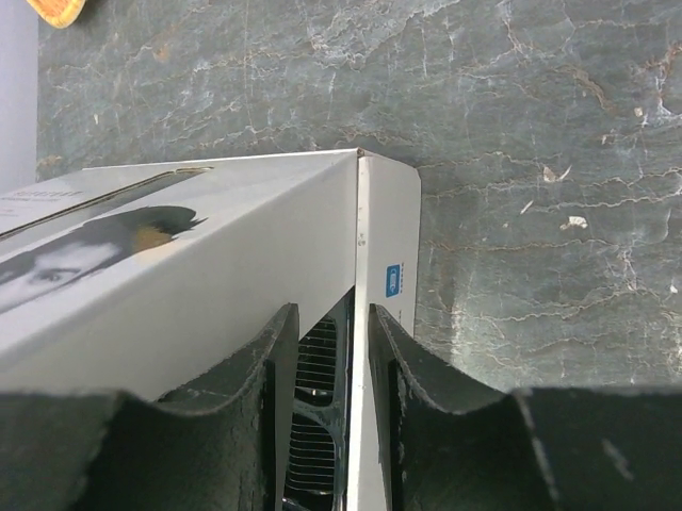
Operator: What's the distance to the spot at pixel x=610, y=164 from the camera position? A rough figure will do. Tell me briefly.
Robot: Approximately 18 cm.
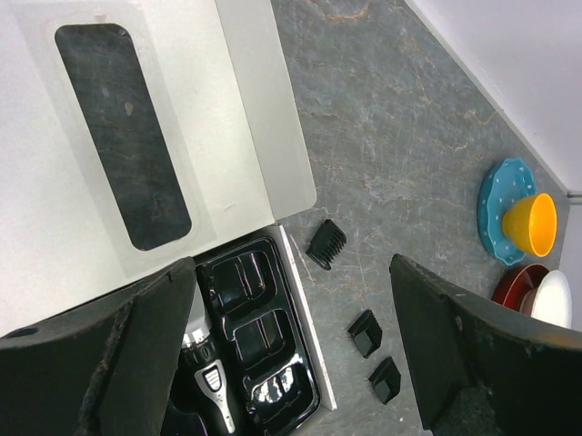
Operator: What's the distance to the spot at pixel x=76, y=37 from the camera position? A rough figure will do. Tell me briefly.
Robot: Approximately 23 cm.
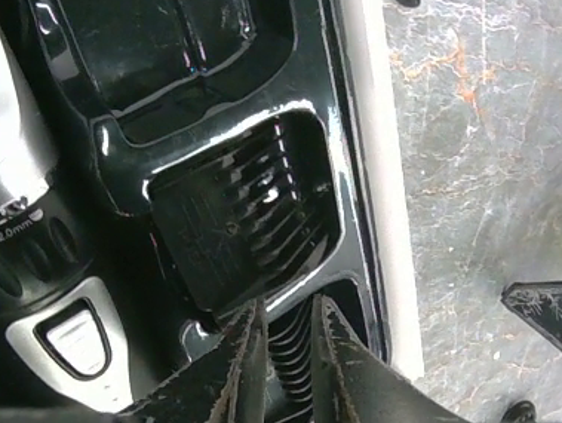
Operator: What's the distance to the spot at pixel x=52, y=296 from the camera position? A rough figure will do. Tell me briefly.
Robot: Approximately 13 cm.
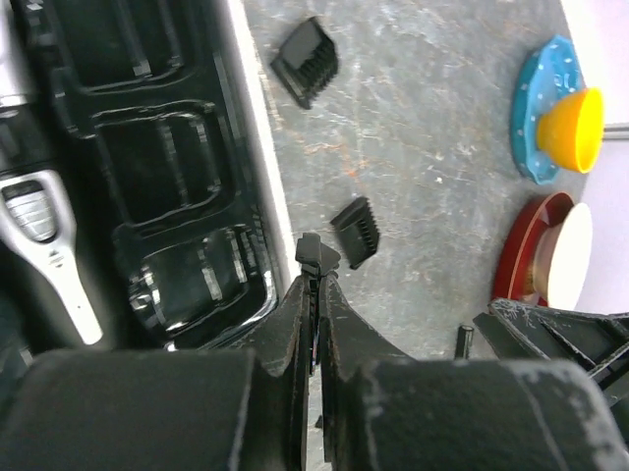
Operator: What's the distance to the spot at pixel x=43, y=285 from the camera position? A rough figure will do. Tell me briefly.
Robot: Approximately 15 cm.
